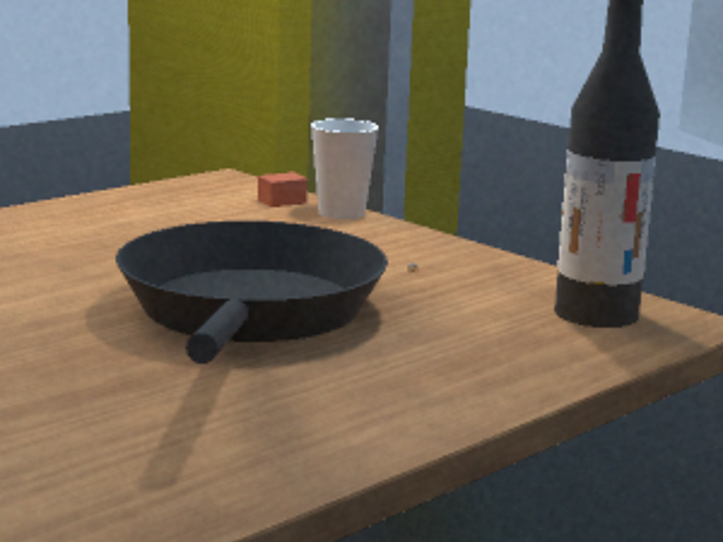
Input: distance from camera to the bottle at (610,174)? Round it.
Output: As far as I can tell, the bottle at (610,174) is 118 centimeters from the camera.
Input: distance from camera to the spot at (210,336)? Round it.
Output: As far as I can tell, the spot at (210,336) is 95 centimeters from the camera.
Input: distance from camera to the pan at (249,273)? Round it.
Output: As far as I can tell, the pan at (249,273) is 132 centimeters from the camera.
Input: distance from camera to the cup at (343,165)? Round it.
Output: As far as I can tell, the cup at (343,165) is 151 centimeters from the camera.
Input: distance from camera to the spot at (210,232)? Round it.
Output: As far as I can tell, the spot at (210,232) is 133 centimeters from the camera.
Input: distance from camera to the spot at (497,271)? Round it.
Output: As far as I can tell, the spot at (497,271) is 137 centimeters from the camera.
